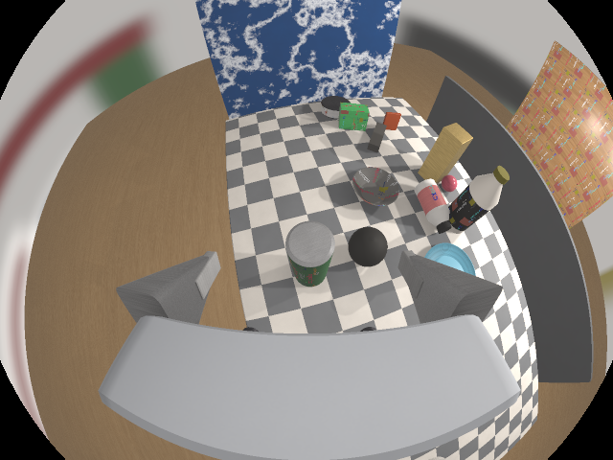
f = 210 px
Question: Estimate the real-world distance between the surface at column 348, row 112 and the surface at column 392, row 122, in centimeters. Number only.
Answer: 12.9

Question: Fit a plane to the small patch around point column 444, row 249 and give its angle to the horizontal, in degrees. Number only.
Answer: 24

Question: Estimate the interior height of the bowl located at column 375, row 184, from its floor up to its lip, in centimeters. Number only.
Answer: 2.5

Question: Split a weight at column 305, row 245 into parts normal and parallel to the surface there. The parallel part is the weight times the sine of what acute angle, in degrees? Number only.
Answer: 0

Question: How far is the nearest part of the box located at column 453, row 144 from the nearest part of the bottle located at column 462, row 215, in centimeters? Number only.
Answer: 5.9

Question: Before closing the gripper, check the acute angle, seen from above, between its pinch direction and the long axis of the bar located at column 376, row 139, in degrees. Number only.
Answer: 65

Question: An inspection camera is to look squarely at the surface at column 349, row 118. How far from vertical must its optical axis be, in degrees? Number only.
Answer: 90

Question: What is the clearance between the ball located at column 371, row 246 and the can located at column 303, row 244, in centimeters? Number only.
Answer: 3.8

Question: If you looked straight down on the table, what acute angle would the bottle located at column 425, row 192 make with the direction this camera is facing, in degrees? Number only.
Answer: 8

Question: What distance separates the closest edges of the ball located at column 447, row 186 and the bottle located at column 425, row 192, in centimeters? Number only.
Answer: 3.9

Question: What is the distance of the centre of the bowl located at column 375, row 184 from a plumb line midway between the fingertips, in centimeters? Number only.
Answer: 24.3

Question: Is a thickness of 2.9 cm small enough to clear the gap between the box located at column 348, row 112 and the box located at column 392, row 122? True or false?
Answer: true

